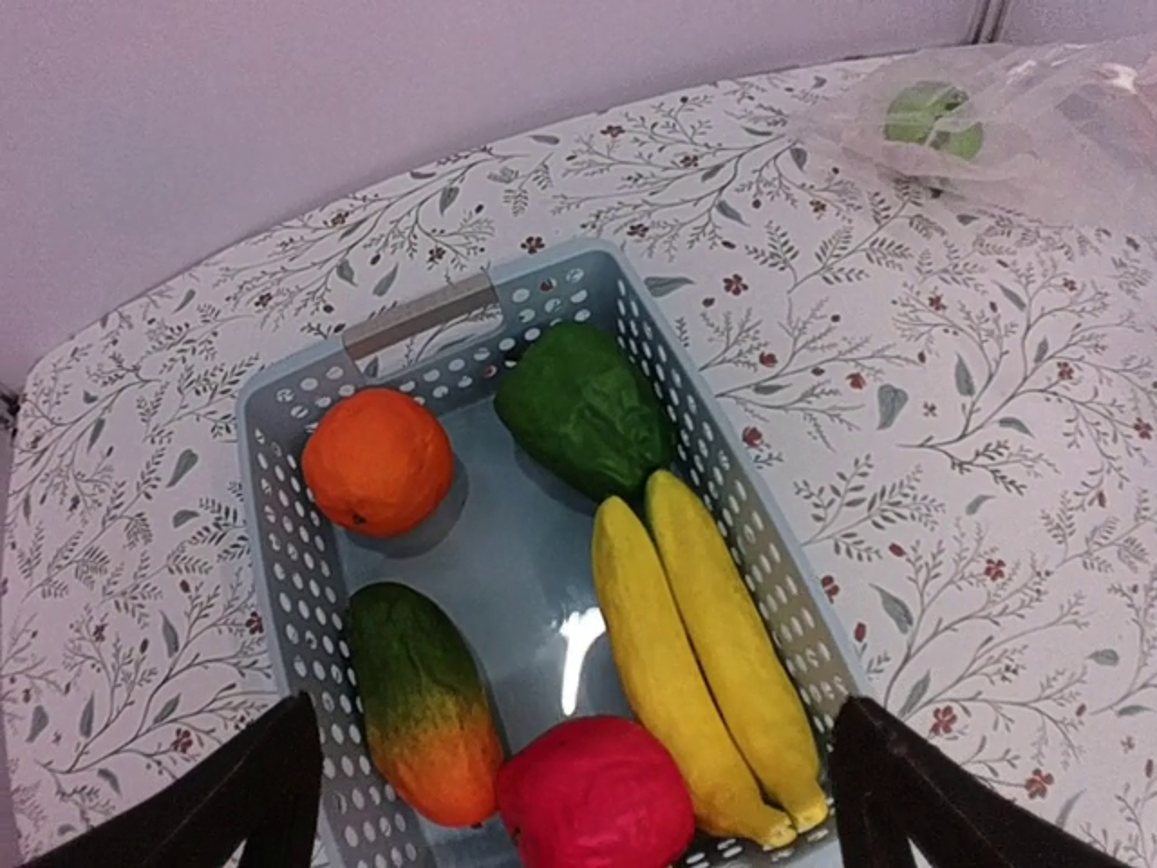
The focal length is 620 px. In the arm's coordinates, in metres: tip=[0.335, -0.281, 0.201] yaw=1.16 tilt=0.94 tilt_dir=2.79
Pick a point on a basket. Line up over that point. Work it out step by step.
Basket: at (503, 561)
Going straight down, the gripper lands at: (608, 734)
Offset right in the picture ~ -0.055 m
Offset up in the picture ~ 0.088 m
Picture right, in the arm's axes = (cos(yaw), sin(yaw)) = (cos(1.16), sin(1.16)) = (0.399, 0.917)
Picture up, in the arm's axes = (-sin(yaw), cos(yaw)) = (-0.917, 0.399)
Move = offset right * picture right + offset up * picture up = -0.055 * (0.399, 0.917) + 0.088 * (-0.917, 0.399) = (-0.103, -0.015) m
Goal = tip + move = (0.335, -0.281) + (-0.103, -0.015) = (0.232, -0.296) m
Distance to move = sqrt((-0.103)**2 + (-0.015)**2) = 0.104 m
Already lined up (within 0.02 m)? 0.104 >= 0.02, so no
